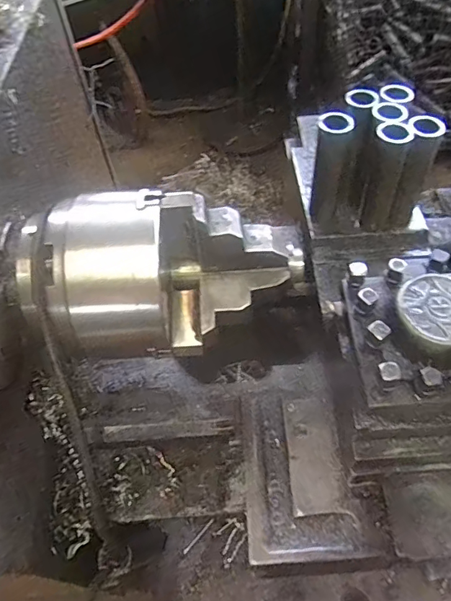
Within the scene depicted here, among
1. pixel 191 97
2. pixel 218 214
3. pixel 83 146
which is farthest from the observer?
pixel 191 97

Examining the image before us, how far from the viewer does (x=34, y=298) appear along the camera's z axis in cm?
52.0

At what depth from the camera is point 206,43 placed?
7.113ft

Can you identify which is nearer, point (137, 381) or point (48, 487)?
point (48, 487)

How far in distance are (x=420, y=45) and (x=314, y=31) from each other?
23.20 inches

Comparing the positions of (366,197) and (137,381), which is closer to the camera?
(366,197)

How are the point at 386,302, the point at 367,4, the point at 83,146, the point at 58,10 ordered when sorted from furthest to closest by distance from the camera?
the point at 367,4 → the point at 83,146 → the point at 58,10 → the point at 386,302

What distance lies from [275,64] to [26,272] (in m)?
1.987

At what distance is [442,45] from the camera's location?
63.26 inches

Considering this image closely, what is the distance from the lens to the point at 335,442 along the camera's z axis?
0.590 m

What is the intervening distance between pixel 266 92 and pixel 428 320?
2.045 meters

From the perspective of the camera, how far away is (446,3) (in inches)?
59.05

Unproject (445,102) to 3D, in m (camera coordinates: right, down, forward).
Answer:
(0.880, -0.794, 1.807)

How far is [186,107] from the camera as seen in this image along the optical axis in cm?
245.0

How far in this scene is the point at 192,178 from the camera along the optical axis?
5.352 ft

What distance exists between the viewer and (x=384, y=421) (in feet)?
1.634

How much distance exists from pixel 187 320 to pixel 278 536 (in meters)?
0.268

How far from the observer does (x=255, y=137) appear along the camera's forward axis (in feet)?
7.281

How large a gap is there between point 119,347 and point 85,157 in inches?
18.99

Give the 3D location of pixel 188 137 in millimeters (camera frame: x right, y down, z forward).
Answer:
(-186, -827, 2369)

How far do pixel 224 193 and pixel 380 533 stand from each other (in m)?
1.209

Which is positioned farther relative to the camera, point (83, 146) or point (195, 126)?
point (195, 126)

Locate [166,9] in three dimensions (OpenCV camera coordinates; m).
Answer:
(-0.268, -1.334, 2.120)
